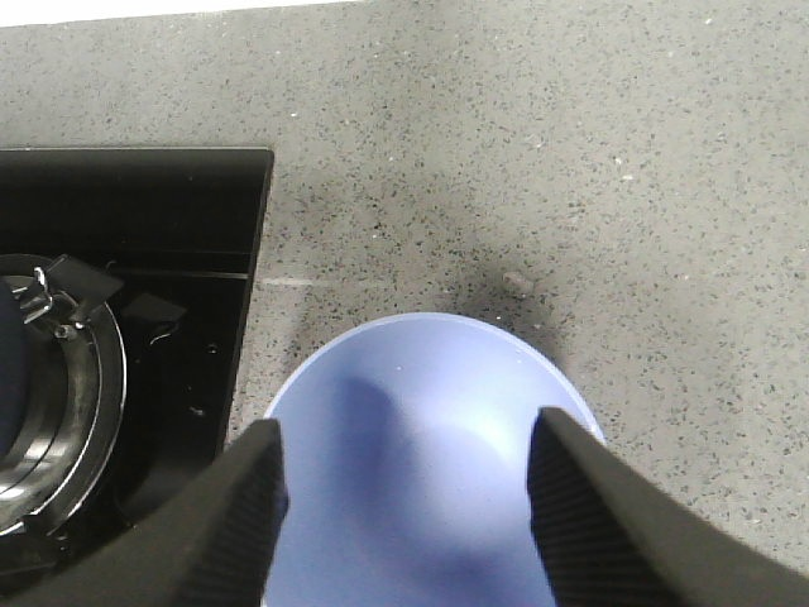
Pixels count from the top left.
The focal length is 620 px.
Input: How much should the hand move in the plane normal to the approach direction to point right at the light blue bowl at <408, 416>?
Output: right by 0.1 cm / down by 9.6 cm
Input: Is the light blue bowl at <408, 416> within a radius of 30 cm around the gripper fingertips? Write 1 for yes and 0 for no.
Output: 1
